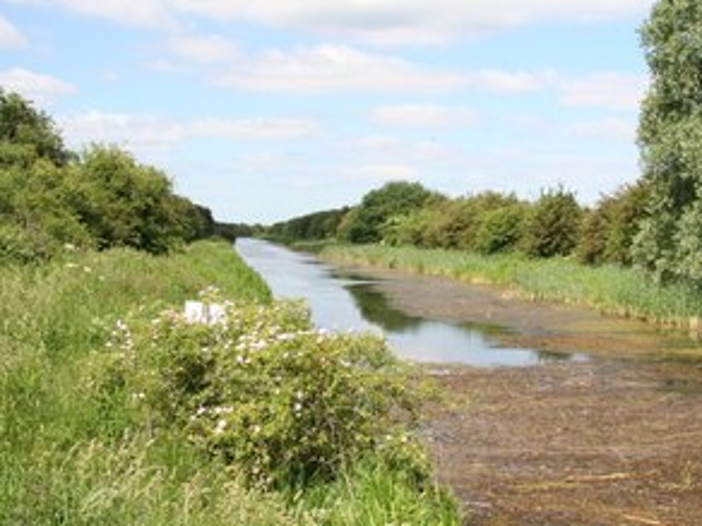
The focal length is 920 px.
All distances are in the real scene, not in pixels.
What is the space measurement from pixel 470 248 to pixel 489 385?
151ft

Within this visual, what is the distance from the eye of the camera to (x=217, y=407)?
6938 millimetres

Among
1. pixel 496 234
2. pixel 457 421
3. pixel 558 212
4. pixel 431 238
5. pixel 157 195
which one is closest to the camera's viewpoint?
pixel 457 421

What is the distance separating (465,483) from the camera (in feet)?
30.8

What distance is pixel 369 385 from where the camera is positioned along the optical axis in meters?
7.11

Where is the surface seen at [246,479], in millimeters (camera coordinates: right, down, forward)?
(-725, 1543, 6695)

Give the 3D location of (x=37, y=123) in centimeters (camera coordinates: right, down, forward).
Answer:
(-1379, -620, 4307)

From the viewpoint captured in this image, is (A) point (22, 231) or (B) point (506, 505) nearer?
(B) point (506, 505)

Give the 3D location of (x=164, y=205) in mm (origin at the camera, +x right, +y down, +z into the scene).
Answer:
(-7049, -2211, 36632)

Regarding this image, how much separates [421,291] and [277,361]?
118 ft

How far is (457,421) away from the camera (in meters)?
12.7

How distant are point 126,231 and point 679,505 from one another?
27.1 meters

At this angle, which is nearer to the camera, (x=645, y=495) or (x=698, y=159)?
(x=645, y=495)

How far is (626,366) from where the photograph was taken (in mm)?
17926

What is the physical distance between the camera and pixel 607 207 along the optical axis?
126 feet

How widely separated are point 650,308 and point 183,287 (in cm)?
1426

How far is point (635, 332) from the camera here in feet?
78.1

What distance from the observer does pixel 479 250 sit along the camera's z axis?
57.0 metres

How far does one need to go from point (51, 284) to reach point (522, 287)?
27462mm

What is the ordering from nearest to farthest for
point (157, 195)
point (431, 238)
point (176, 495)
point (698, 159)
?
point (176, 495)
point (698, 159)
point (157, 195)
point (431, 238)

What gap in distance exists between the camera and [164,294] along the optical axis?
1691 cm

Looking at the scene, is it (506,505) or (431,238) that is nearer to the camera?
(506,505)

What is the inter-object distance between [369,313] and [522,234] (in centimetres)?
2096
